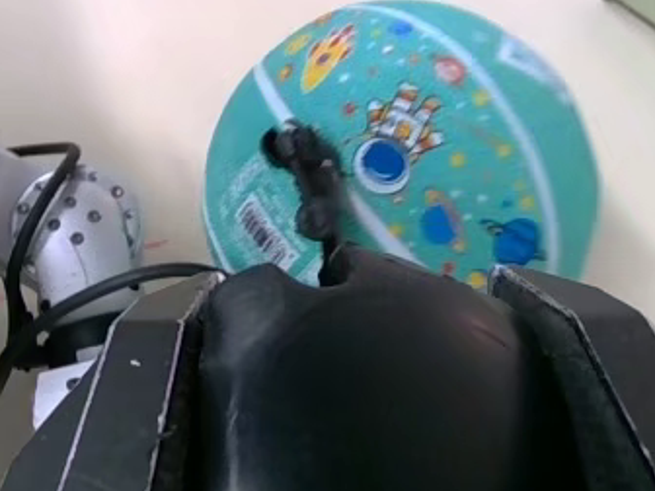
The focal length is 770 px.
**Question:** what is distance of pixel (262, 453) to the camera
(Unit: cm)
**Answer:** Depth: 6.5 centimetres.

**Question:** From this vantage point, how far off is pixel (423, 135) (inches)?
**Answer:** Looks like 11.1 inches.

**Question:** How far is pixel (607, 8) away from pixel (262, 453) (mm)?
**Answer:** Roughly 595 millimetres.

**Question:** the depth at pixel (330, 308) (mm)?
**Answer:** 74 millimetres.

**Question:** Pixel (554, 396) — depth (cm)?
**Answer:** I'd say 7.4 centimetres.

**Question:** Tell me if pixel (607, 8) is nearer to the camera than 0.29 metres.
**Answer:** nope

